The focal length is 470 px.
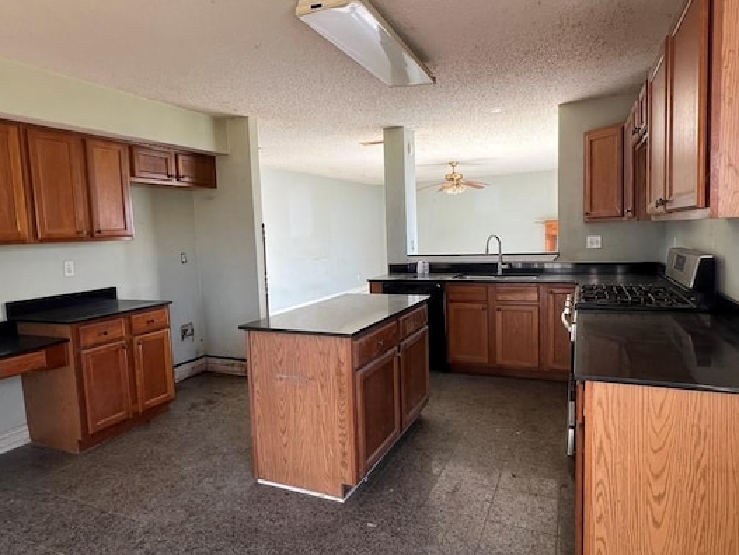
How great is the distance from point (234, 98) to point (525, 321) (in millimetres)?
2891

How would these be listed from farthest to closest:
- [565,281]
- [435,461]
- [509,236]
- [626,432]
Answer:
[509,236], [565,281], [435,461], [626,432]

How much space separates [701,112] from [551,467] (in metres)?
1.89

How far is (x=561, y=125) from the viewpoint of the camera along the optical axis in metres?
4.05

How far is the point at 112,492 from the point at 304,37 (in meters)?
2.57

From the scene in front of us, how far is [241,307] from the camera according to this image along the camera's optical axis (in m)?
4.31

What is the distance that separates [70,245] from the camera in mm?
3354

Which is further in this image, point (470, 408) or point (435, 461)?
point (470, 408)

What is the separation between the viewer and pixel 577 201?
13.3ft

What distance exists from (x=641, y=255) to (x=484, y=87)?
1.92 m

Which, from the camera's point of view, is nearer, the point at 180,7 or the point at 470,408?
the point at 180,7

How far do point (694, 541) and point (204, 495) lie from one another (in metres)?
2.07

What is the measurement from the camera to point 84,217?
3182 millimetres

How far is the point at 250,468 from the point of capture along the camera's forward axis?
2.62 meters

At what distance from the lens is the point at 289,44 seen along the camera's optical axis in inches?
99.2

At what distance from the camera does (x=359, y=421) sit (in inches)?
88.7

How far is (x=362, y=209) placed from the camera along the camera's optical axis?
9.91 metres

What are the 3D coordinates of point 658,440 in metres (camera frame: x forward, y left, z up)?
(1.35, -0.82, -0.47)

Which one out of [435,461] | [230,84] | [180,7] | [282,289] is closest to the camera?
[180,7]

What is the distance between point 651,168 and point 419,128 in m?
2.73

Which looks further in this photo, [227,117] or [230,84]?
[227,117]

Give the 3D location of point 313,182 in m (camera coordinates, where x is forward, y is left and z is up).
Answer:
(8.04, 0.96, 1.62)

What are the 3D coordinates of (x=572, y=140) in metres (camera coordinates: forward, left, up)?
(4.01, -1.72, 1.15)
